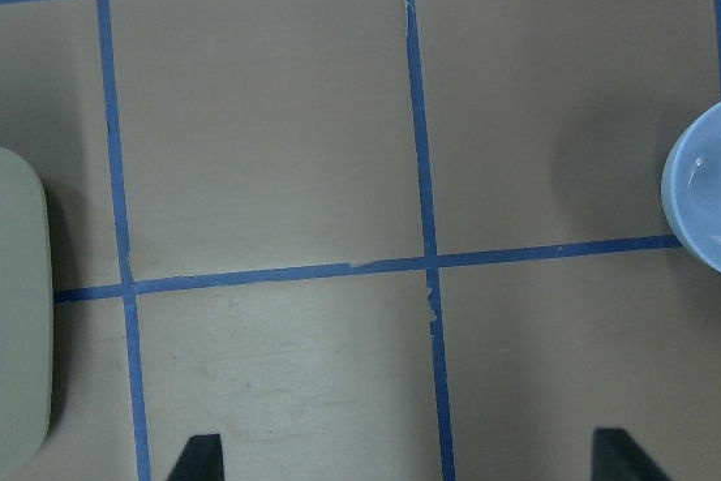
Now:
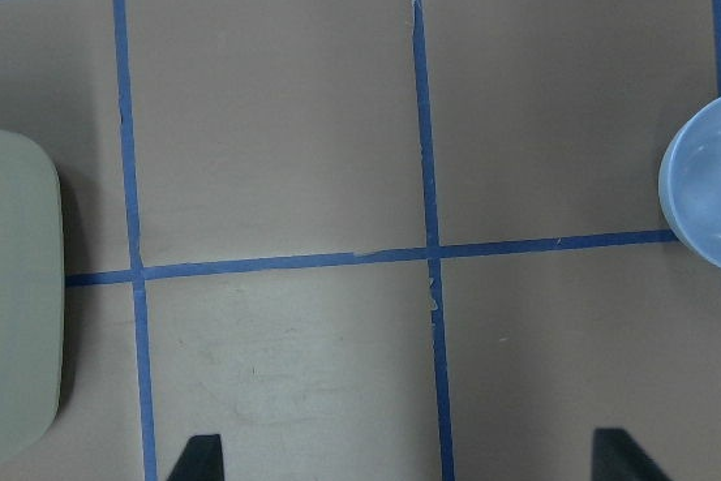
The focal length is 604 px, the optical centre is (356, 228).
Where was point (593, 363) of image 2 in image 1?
[597, 372]
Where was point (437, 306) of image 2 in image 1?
[436, 317]
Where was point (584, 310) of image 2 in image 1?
[586, 319]
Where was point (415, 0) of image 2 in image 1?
[408, 3]
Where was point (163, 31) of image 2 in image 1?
[150, 39]
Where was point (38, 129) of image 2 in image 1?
[23, 142]
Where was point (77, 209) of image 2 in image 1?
[65, 223]
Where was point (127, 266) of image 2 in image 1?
[117, 281]
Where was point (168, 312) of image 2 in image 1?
[160, 327]
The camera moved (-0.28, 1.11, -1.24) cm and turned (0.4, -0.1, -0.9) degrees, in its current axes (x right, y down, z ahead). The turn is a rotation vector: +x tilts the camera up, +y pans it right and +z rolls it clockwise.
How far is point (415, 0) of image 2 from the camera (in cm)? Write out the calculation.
Same point in image 1: (408, 3)
Lens distortion: small
Corrected for the turn = (408, 3) rotated by (-0.4, 0.1, 0.9) degrees = (412, 9)
Shift in y = 9 − 0 = 9 px, too small to triangulate
Depth ≈ 48.9 cm
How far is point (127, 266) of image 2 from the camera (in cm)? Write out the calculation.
Same point in image 1: (117, 281)
Lens distortion: small
Corrected for the turn = (117, 281) rotated by (-0.4, 0.1, 0.9) degrees = (117, 281)
Shift in y = 281 − 266 = 15 px
Pixels from centre = 281 − 228 = 53 px
Depth = (focal length × move down − pixels from centre × move ahead) / shift = (604 × 1.11 − 53 × (-1.24)) / 15 = (670.44 − (-65.72)) / 15 = 736.16 / 15 = 49.1 cm
